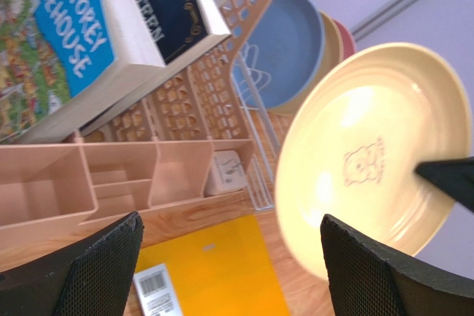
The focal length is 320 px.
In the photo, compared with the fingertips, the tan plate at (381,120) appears higher.
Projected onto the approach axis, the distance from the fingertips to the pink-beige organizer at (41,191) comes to 4.7 inches.
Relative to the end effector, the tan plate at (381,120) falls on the right.
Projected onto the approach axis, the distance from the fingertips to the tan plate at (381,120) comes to 5.3 inches.
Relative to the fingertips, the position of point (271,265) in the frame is lower.
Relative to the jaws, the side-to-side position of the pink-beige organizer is 7.7 inches to the left.
